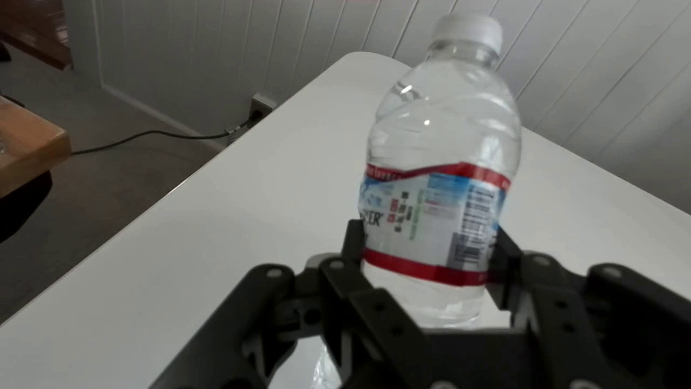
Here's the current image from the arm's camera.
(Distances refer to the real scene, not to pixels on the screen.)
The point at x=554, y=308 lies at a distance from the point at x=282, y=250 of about 230 millimetres.
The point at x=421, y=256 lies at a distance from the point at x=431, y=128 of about 46 millimetres.
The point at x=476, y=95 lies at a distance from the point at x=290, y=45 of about 1075 millimetres.
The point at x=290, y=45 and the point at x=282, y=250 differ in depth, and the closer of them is the point at x=282, y=250.
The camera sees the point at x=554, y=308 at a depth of 95 millimetres.
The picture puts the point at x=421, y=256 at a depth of 141 millimetres.
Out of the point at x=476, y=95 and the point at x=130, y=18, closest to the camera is the point at x=476, y=95.
